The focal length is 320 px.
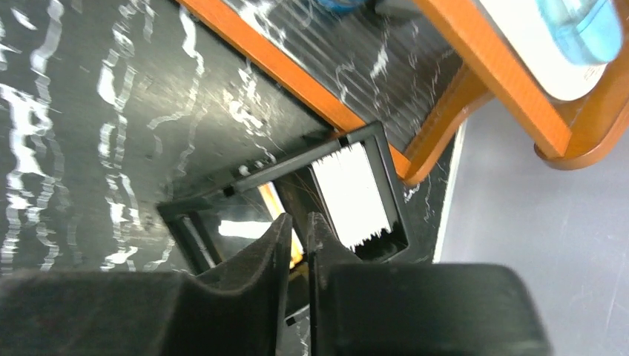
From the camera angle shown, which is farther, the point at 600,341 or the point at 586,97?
the point at 600,341

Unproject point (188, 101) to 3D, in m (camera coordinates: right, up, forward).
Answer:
(-0.106, 0.067, 0.269)

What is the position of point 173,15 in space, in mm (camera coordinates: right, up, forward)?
(-113, 132, 255)

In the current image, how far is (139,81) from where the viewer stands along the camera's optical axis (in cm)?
25.4

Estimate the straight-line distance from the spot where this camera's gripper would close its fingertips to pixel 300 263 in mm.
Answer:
167

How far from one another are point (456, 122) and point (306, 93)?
0.491 feet

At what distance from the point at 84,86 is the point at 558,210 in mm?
415

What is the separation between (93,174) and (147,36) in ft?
0.386

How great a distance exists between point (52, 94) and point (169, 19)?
0.104 metres

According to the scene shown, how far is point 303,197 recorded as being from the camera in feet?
0.941

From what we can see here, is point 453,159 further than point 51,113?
Yes

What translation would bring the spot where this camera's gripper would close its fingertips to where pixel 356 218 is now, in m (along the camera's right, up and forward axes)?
(0.043, -0.014, 0.127)

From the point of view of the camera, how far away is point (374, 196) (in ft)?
0.905

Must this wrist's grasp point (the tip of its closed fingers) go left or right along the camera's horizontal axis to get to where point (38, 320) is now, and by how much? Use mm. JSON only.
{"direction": "left", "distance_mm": 19}

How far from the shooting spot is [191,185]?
28.1cm

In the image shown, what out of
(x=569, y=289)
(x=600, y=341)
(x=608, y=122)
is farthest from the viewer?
(x=569, y=289)

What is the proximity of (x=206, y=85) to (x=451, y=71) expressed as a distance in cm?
25.4

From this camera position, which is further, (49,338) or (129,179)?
(129,179)

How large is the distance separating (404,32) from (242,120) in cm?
18.5

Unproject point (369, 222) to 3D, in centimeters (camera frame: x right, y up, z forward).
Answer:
(4.7, -3.6, 28.1)

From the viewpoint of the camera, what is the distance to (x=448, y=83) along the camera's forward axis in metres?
0.348

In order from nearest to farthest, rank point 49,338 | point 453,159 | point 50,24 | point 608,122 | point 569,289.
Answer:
point 49,338
point 608,122
point 50,24
point 569,289
point 453,159

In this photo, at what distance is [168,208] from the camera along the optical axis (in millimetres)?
236

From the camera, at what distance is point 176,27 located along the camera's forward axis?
0.843ft

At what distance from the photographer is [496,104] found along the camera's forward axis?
1.177 ft

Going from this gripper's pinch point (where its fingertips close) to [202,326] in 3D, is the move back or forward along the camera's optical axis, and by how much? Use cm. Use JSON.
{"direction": "back", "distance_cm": 10.4}

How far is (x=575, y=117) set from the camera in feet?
0.679
